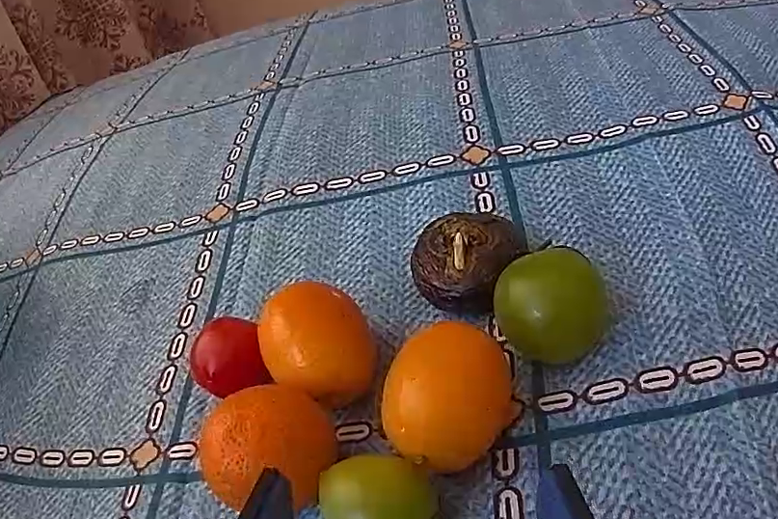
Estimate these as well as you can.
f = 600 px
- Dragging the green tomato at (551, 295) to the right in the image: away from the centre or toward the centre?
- Away from the centre
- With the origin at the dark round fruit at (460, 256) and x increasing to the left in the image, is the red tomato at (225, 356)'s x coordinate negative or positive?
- Positive
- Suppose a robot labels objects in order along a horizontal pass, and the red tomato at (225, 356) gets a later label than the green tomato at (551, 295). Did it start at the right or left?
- Right
